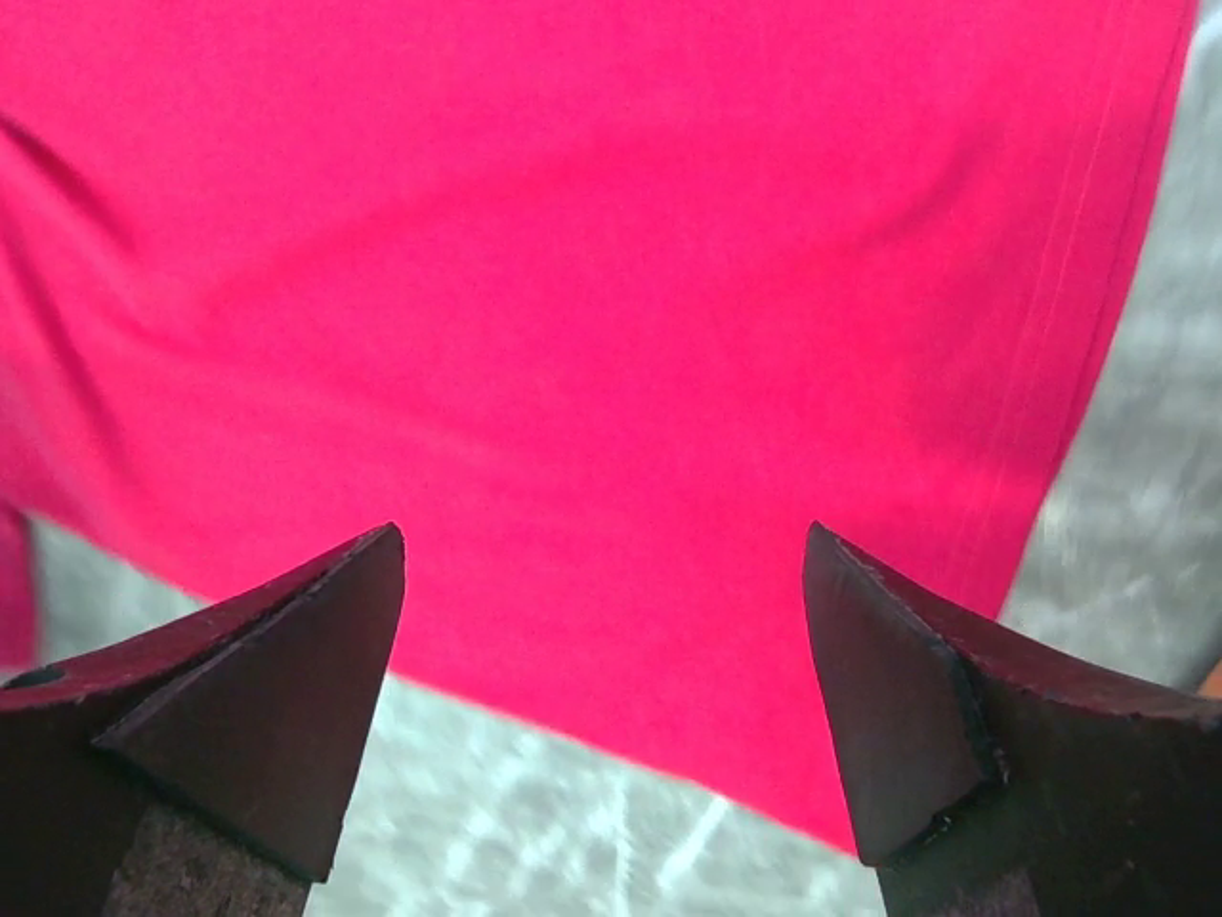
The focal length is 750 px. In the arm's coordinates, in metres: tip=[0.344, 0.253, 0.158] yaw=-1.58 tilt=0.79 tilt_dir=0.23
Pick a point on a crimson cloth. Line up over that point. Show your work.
Crimson cloth: pixel (600, 295)
Where the gripper would land: (704, 461)
Error right in the image ≈ -0.041 m
Error up in the image ≈ 0.064 m
Image right, in the arm's axes = (cos(yaw), sin(yaw)) = (cos(-1.58), sin(-1.58)) = (-0.009, -1.000)
Image up, in the arm's axes = (-sin(yaw), cos(yaw)) = (1.000, -0.009)
Move = error right * image right + error up * image up = -0.041 * (-0.009, -1.000) + 0.064 * (1.000, -0.009) = (0.064, 0.040) m
New position = tip + move = (0.344, 0.253) + (0.064, 0.040) = (0.408, 0.293) m
Distance to move = sqrt(0.064^2 + 0.040^2) = 0.075 m
Lined up to begin with (within 0.02 m)? 0.075 >= 0.02, so no
